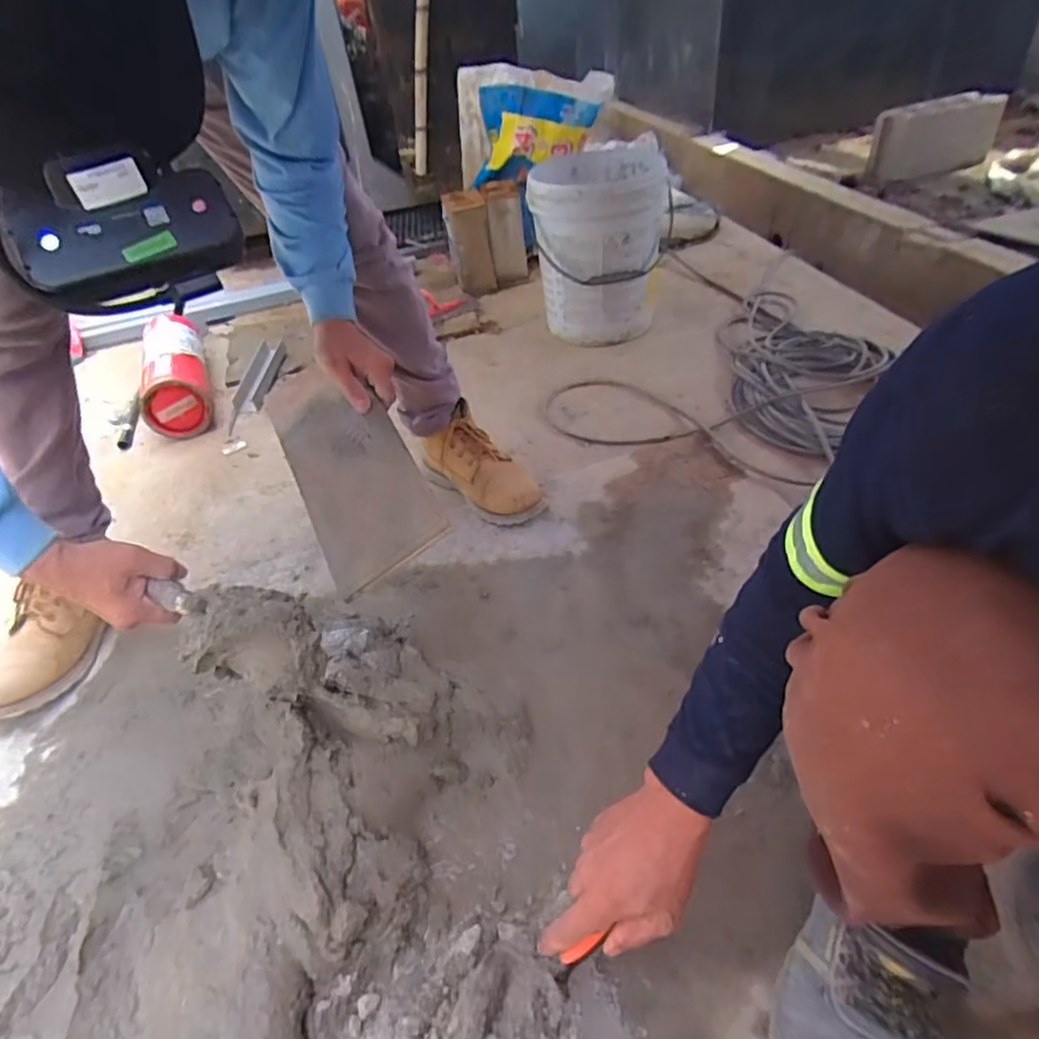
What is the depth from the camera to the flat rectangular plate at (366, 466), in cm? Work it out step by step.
Opposite edges: (299, 372), (396, 567)
True size across the view ≈ 24.4 cm
Apparent size = √((396 - 299)² + (567 - 372)²) = 218 px
Focal length ≈ 610 px
Depth = focal length × true size / apparent size = 610 × 24.4 / 218 = 68.3 cm
